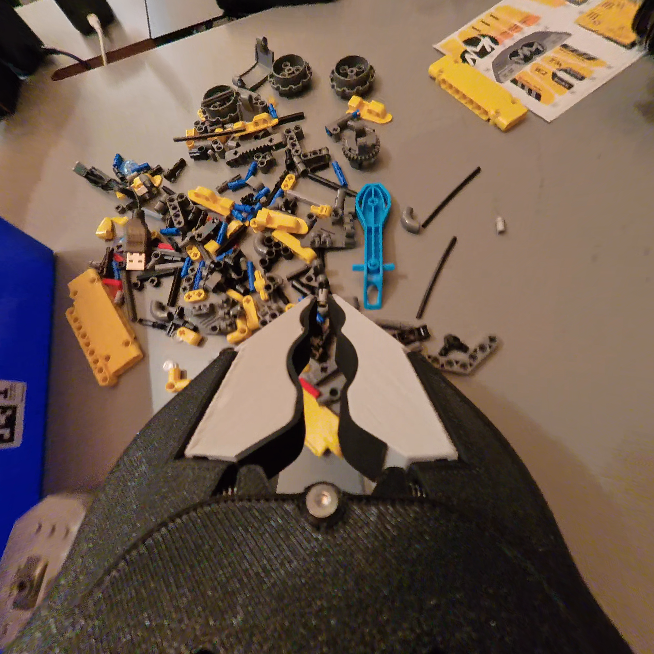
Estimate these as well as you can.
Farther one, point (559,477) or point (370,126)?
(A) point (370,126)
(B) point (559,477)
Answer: (A)
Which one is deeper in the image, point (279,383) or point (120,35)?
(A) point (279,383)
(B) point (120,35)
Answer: (B)
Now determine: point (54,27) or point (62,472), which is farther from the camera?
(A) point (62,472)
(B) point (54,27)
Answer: (B)
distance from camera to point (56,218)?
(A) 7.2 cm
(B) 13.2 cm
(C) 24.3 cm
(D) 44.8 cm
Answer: (C)
